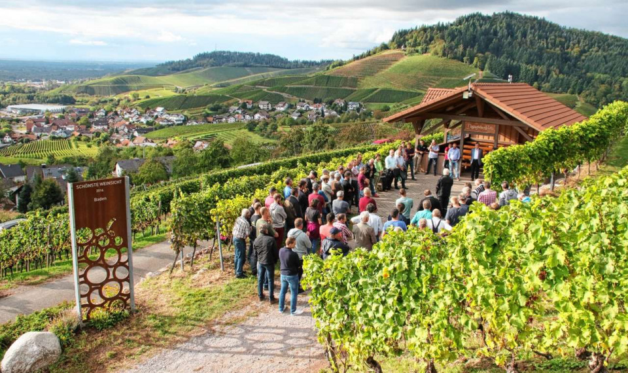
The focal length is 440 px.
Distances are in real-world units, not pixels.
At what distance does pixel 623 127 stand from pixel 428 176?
9194mm

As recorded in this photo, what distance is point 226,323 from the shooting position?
773 centimetres

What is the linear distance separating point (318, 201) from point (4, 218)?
193ft

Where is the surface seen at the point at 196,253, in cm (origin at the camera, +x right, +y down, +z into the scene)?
(-323, 185, 1218)

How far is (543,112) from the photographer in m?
16.6

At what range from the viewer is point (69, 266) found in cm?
1368

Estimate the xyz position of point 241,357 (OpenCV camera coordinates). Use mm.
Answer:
(-1110, 2604, 6730)

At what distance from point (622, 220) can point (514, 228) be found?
88 centimetres

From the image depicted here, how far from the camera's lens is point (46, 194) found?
214ft

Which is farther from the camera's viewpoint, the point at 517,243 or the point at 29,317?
the point at 29,317

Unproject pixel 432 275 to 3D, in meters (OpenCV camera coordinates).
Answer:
(1.33, 1.00, 4.97)

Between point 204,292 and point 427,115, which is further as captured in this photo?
point 427,115

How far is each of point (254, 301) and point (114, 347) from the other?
97.2 inches

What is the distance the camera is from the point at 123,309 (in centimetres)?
810

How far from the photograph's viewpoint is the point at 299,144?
225ft

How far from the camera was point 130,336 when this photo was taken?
7453 mm

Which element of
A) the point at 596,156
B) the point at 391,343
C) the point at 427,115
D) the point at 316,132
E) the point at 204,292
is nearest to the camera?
the point at 391,343

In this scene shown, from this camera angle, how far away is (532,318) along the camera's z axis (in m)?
4.72

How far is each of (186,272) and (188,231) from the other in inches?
39.9

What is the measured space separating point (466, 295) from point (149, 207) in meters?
19.5

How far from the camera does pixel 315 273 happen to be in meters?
5.59

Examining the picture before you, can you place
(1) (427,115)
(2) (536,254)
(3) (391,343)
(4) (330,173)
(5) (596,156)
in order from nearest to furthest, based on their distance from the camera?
(2) (536,254) < (3) (391,343) < (4) (330,173) < (5) (596,156) < (1) (427,115)

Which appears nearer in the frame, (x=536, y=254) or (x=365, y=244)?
(x=536, y=254)
